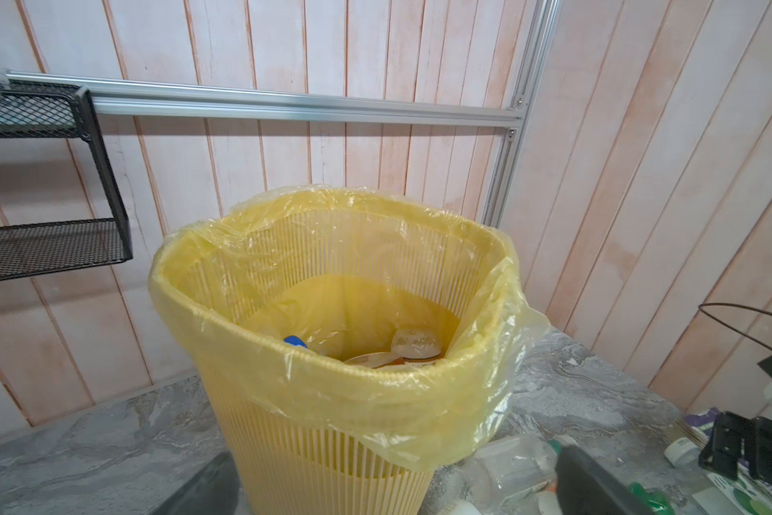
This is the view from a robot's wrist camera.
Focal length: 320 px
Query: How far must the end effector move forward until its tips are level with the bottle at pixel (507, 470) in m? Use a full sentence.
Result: Looking down the gripper's axis, the fingertips are behind the bottle at pixel (507, 470) by 0.180 meters.
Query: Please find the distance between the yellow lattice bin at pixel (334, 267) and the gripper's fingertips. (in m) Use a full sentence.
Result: Right now, the yellow lattice bin is 0.326 meters from the gripper tips.
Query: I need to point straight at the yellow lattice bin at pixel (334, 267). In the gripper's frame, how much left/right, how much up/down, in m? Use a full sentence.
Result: The gripper should go 0.080 meters to the left and 0.083 meters down.
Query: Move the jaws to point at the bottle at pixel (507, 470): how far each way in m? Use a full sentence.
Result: The in-plane displacement between the gripper axis and the bottle at pixel (507, 470) amounts to 0.127 meters to the right and 0.267 meters down.
